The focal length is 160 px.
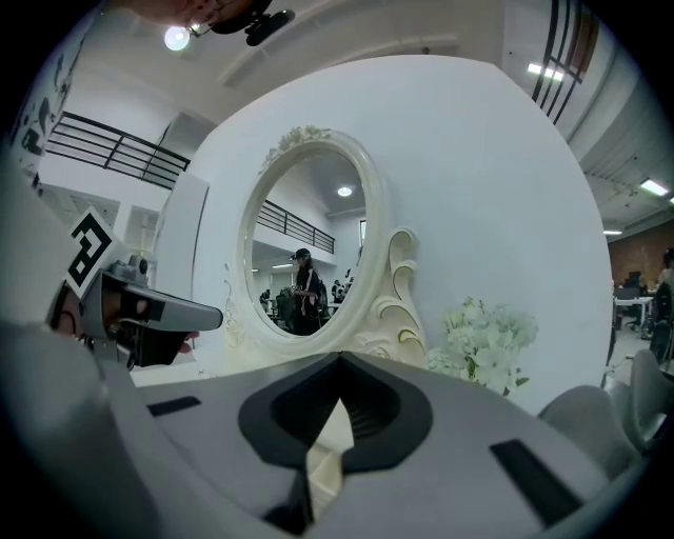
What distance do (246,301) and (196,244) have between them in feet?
2.81

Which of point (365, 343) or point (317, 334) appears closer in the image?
point (365, 343)

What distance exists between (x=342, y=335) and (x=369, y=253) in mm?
166

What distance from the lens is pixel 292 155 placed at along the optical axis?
1.495 feet

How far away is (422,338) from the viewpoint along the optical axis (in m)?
0.24

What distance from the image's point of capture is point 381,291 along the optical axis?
28.1 centimetres

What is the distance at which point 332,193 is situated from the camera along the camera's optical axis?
0.39 metres

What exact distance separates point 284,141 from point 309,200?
0.25m

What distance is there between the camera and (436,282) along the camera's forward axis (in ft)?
0.87

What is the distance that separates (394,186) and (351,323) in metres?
0.30

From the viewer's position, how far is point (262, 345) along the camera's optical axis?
0.40m

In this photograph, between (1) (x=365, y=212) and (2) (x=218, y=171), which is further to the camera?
(2) (x=218, y=171)

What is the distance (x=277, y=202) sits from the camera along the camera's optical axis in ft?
1.65

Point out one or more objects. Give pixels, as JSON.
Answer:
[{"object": "mirror", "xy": [311, 253]}]

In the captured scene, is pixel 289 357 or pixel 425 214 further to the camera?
pixel 289 357

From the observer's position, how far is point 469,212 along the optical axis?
251 millimetres

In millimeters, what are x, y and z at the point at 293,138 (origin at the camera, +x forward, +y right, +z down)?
(424, -151, -438)

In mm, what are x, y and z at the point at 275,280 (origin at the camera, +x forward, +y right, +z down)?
(464, -194, 28)
